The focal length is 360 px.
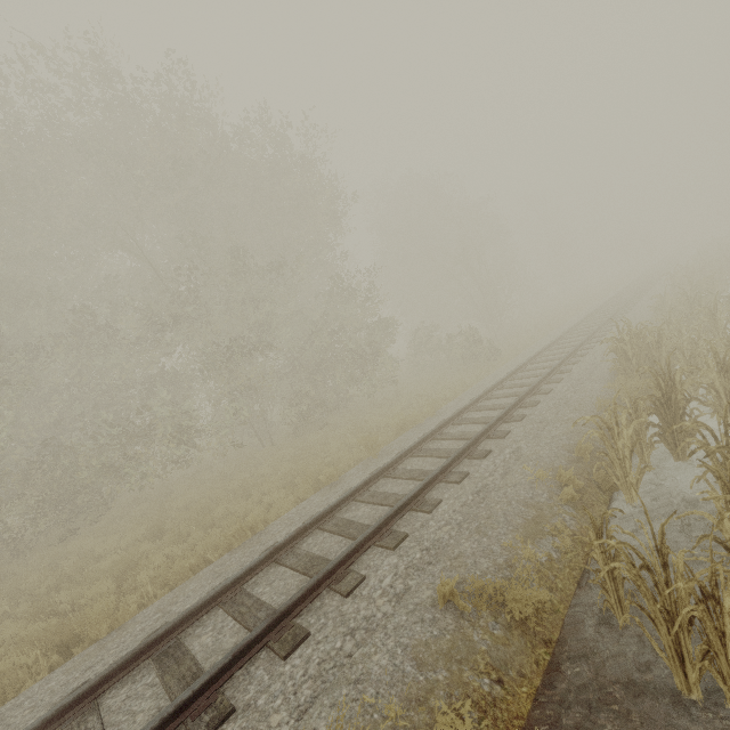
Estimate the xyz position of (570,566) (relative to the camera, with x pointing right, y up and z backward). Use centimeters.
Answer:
(279, -273, -495)

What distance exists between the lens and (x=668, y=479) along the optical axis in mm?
6285

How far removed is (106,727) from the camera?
4.07m

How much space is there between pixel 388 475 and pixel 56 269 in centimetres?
1636

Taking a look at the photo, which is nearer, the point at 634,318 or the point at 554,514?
the point at 554,514

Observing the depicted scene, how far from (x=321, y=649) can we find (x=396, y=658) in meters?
0.89

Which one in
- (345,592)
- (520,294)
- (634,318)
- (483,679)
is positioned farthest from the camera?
(520,294)

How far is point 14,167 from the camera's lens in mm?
14625

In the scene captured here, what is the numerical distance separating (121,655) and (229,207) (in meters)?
17.0

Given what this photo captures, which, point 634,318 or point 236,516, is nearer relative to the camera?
point 236,516

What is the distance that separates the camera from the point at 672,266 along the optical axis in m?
34.0

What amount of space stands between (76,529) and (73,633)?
7.79m

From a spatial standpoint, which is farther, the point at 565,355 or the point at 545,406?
the point at 565,355

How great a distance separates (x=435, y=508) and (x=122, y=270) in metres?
21.0

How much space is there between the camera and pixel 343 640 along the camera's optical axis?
168 inches

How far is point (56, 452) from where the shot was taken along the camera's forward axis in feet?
43.8

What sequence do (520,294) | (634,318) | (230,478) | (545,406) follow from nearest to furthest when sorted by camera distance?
(545,406) → (230,478) → (634,318) → (520,294)

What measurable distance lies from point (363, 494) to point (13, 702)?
5.95 metres

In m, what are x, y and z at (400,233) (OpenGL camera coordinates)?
(3.18, 11.67, -32.34)

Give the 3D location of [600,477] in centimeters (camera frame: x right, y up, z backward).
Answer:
(412, -196, -638)

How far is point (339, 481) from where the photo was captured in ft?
30.7

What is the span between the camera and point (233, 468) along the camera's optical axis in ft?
49.2
